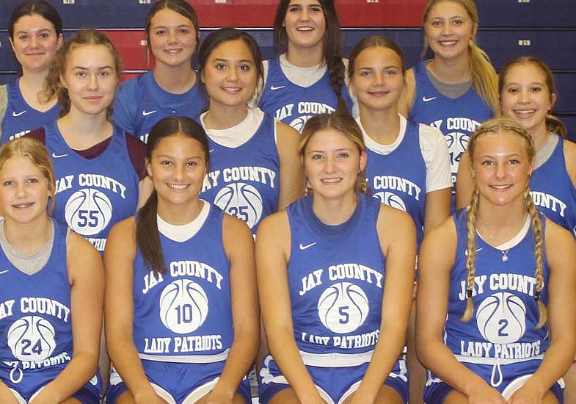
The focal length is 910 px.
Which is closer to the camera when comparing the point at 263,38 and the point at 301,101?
the point at 301,101

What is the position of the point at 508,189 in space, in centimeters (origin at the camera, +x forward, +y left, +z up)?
(238, -58, 3)

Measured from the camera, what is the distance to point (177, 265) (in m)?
2.45

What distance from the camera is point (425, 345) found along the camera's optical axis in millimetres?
2359

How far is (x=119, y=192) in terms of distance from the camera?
2.67 metres

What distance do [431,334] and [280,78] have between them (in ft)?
3.76

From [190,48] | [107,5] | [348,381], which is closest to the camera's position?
[348,381]

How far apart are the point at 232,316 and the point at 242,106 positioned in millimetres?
699

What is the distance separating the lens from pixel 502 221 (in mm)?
2460

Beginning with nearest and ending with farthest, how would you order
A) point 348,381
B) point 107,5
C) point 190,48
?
point 348,381 < point 190,48 < point 107,5

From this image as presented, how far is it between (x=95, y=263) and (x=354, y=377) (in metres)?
0.75

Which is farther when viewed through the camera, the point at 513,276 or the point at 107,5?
the point at 107,5

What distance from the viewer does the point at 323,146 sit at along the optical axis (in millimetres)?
2429

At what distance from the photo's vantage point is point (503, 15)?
6153 mm

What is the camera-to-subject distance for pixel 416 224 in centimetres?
279

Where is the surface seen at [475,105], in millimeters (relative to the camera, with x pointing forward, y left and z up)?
(3071, -631, 324)

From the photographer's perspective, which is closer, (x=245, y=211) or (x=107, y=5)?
(x=245, y=211)

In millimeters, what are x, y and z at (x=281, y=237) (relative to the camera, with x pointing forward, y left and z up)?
(2432, 18, -95)

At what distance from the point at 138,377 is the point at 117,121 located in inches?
41.0

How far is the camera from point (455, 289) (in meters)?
2.42

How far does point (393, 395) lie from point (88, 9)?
172 inches

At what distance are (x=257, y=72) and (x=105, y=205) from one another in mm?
640

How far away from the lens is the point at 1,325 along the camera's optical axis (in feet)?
7.75
